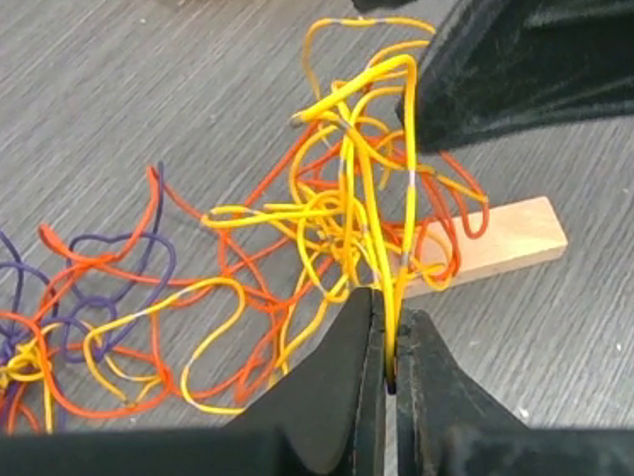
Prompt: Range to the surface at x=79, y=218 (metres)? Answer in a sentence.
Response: The camera sees the surface at x=79, y=218 at a depth of 0.323 metres.

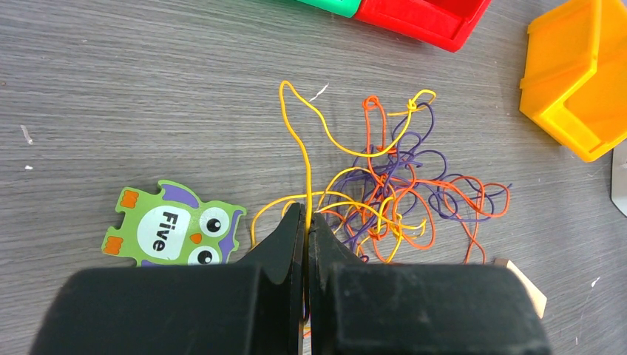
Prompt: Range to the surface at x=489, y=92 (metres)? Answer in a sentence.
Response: The camera sees the surface at x=489, y=92 at a depth of 0.366 metres.

